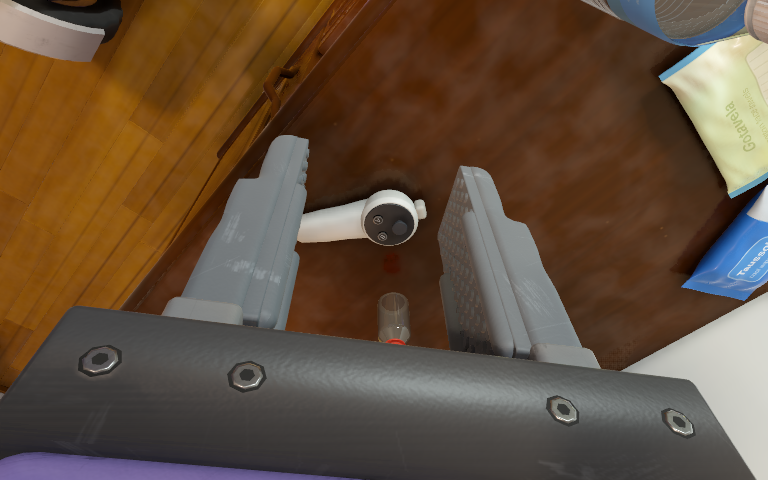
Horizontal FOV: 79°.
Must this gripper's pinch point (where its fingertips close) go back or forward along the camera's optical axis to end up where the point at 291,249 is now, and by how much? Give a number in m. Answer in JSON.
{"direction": "back", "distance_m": 0.052}

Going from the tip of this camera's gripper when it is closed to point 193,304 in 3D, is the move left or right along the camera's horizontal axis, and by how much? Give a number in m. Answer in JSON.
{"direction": "left", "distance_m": 0.030}

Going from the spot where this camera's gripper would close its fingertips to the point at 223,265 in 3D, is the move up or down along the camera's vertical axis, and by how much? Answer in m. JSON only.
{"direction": "down", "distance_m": 0.021}

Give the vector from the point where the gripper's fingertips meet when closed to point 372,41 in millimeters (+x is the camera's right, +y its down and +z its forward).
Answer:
(-8, -150, 241)

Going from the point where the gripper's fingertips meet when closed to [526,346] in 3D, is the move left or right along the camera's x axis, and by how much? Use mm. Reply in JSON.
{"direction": "right", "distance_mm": 29}

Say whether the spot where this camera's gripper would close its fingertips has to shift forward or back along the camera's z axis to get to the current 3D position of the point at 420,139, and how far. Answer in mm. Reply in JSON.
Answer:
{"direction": "forward", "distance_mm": 293}

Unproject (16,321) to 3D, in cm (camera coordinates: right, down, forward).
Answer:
(-119.1, 26.4, 151.7)

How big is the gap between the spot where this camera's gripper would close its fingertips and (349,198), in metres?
0.333

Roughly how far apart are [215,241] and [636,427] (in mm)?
79

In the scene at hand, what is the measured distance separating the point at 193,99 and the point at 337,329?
77.1cm

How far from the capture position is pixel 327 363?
6.4 cm

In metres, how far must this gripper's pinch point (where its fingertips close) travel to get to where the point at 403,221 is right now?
0.305

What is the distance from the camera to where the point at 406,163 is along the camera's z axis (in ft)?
1.510

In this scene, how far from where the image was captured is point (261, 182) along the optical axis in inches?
4.52

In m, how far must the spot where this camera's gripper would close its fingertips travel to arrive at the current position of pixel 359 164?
0.314

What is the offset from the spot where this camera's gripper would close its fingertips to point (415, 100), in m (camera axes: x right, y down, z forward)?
(0.031, -0.110, 0.271)

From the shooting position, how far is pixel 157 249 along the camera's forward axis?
1.353 meters

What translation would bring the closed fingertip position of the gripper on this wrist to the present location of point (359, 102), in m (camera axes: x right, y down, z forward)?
(-0.020, -0.108, 0.271)

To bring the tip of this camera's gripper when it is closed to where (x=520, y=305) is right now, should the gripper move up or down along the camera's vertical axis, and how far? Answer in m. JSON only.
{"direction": "down", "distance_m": 0.030}

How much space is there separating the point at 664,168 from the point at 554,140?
0.396 ft
